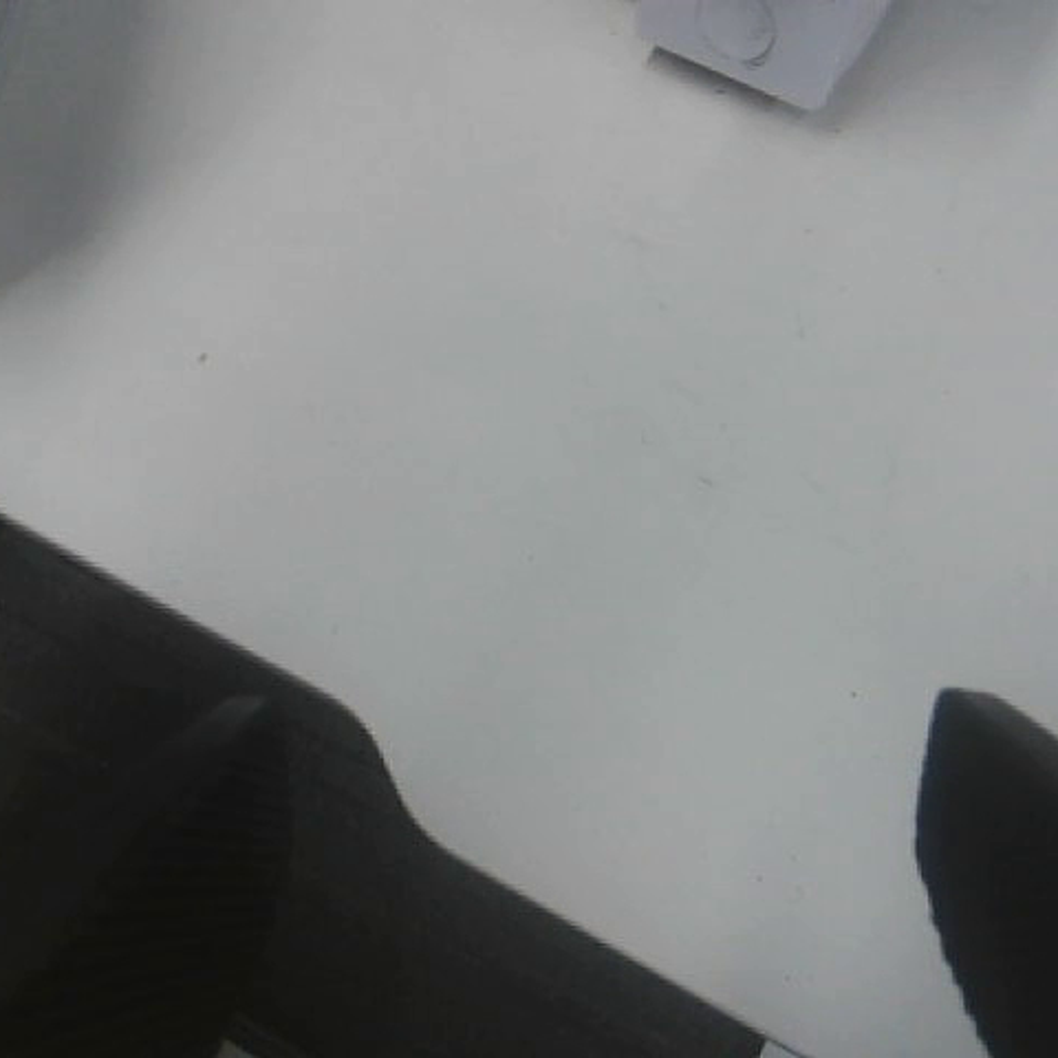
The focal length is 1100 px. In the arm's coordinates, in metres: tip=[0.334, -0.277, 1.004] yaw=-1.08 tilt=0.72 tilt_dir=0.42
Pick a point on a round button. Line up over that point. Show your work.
Round button: at (735, 42)
Where the gripper would land: (537, 859)
Offset right in the image ≈ 0.079 m
Offset up in the image ≈ 0.334 m
Image right, in the arm's axes = (cos(yaw), sin(yaw)) = (cos(-1.08), sin(-1.08)) = (0.471, -0.882)
Image up, in the arm's axes = (-sin(yaw), cos(yaw)) = (0.882, 0.471)
Move = offset right * image right + offset up * image up = 0.079 * (0.471, -0.882) + 0.334 * (0.882, 0.471) = (0.332, 0.088) m
Goal = tip + move = (0.334, -0.277) + (0.332, 0.088) = (0.666, -0.189) m
Distance to move = sqrt(0.332^2 + 0.088^2) = 0.343 m
Lined up before moving (within 0.02 m)? 0.343 >= 0.02, so no
